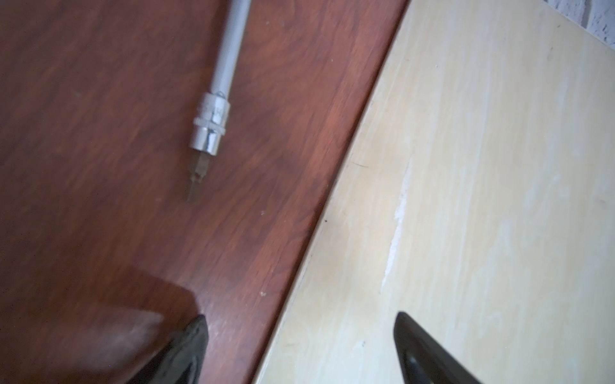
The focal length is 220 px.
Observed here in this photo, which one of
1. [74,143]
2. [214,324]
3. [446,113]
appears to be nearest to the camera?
[74,143]

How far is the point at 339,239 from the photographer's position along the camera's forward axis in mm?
131

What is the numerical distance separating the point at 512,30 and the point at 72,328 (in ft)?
1.192

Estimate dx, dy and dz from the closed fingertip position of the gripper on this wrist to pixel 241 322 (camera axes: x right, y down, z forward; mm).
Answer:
(-32, 10, 15)

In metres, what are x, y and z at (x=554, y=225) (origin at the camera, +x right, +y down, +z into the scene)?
(0.237, 0.026, 0.202)

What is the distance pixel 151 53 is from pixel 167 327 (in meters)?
0.098

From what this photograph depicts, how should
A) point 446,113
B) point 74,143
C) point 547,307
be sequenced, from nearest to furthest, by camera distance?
point 74,143 → point 446,113 → point 547,307

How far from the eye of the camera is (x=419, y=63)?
16.3 cm

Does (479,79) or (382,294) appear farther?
(479,79)

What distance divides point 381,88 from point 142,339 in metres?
0.181

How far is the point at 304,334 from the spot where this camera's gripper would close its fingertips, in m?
0.032

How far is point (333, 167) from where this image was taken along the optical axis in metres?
0.138

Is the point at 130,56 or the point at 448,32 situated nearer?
the point at 130,56

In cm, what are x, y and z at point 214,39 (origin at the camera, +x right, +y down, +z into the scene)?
(-3.5, -5.8, 8.6)

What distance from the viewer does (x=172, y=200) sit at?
0.083 metres

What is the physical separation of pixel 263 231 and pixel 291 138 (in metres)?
0.049

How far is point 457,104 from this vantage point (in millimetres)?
173

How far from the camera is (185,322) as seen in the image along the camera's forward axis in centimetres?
9.3

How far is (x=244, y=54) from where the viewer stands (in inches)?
3.72

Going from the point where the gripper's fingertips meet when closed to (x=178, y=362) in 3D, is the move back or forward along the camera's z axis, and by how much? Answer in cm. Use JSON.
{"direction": "back", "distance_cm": 2.5}

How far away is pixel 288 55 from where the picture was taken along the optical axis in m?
0.109

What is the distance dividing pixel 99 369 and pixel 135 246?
4.2 centimetres

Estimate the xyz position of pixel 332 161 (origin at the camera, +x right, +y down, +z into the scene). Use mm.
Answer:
(19, -21, 137)

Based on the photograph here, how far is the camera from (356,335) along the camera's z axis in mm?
129

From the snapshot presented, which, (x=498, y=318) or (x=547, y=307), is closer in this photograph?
(x=498, y=318)

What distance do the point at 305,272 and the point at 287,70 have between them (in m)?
0.102

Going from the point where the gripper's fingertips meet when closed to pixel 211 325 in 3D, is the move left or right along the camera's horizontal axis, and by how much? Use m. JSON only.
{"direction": "left", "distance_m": 0.042}
